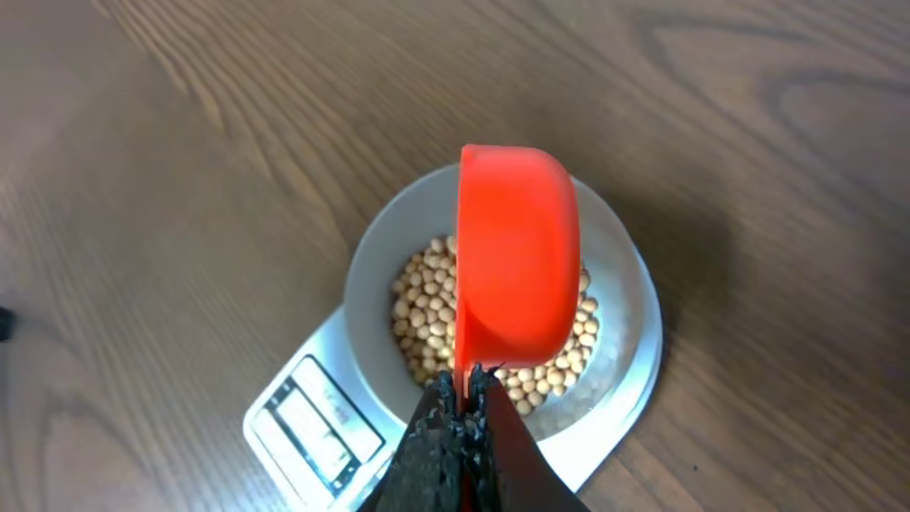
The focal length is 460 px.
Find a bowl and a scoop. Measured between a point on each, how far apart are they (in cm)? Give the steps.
Bowl: at (415, 219), depth ≈ 21.7 cm
Scoop: at (519, 253), depth ≈ 10.6 cm
Gap in the image plane ≈ 3.6 cm
Depth gap = 21.7 - 10.6 = 11.1 cm
Total distance = √(gap in the image plane² + depth gap²) = √(3.6² + 11.1²) = 11.7 cm
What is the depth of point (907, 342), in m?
0.216
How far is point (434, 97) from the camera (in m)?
0.326
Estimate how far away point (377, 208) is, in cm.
30.6
